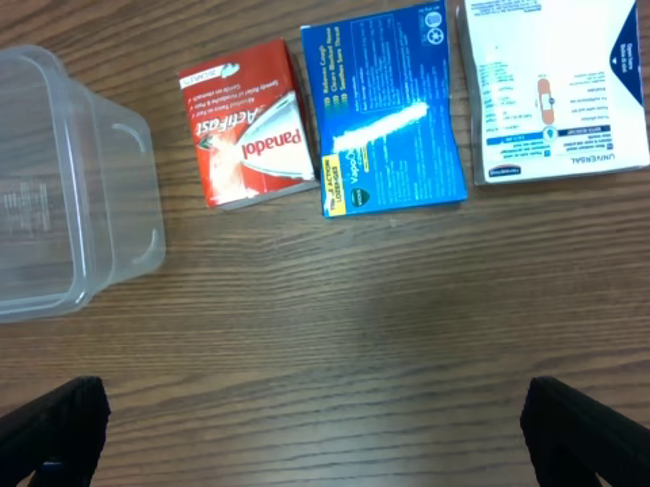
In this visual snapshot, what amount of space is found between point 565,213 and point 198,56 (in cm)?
25.5

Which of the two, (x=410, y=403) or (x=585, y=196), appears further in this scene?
(x=410, y=403)

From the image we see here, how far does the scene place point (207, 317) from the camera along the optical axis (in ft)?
1.001

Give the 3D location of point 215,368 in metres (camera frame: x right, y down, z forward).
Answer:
(-0.077, 0.088, 0.307)

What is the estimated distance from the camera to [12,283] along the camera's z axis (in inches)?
12.94

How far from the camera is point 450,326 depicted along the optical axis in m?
0.279

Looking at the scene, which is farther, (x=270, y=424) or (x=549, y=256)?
(x=270, y=424)

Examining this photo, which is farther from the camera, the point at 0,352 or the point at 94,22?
the point at 0,352

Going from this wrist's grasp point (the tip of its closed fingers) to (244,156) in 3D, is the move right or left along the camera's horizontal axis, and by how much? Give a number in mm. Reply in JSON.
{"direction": "left", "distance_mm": 45}

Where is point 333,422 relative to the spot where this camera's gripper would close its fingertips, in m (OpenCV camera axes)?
(0.009, 0.086, 0.200)

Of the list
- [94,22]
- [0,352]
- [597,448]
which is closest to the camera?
[597,448]

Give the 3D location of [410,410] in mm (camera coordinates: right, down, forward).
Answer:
(55, 108, 286)

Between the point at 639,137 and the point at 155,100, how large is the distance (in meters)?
0.291

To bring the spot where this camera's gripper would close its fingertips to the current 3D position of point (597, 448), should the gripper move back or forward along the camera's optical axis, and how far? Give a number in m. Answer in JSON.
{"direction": "back", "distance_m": 0.023}

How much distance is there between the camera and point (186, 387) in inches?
12.25

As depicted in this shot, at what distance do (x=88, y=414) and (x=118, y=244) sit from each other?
0.571 feet

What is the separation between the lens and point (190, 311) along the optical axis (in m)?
0.307

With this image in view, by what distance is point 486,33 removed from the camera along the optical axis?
0.228 meters

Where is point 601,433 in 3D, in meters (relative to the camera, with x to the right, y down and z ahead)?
(0.044, 0.030, 0.071)

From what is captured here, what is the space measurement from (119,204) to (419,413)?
22.6 cm

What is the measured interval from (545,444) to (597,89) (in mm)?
206

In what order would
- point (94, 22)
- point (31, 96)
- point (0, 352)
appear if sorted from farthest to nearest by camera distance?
1. point (0, 352)
2. point (94, 22)
3. point (31, 96)

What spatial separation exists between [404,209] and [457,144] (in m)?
0.050

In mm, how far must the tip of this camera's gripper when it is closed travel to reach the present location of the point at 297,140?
188

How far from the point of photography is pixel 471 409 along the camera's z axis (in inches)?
11.02

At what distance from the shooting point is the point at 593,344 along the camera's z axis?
0.266m

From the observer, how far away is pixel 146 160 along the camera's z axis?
0.292 metres
